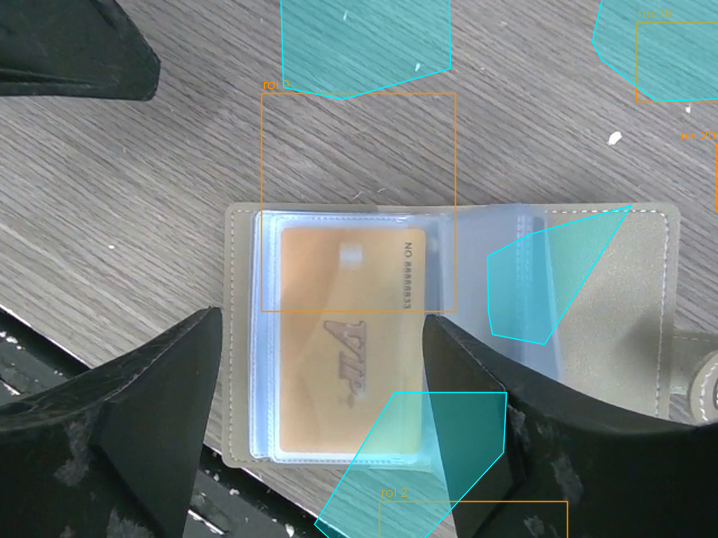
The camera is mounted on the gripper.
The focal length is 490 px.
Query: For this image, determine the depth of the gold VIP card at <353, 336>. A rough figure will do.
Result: 183 mm.
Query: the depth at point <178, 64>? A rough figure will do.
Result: 188 mm.
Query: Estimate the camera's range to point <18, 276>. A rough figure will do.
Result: 189 mm.
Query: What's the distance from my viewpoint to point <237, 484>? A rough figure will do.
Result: 194 mm.
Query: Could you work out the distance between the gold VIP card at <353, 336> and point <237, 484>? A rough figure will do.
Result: 80 mm.
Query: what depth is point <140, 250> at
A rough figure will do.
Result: 190 mm.
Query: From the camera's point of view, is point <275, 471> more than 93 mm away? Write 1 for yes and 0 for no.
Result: 1
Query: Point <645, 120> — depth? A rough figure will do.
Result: 192 mm.
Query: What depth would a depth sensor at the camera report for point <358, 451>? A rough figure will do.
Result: 184 mm.
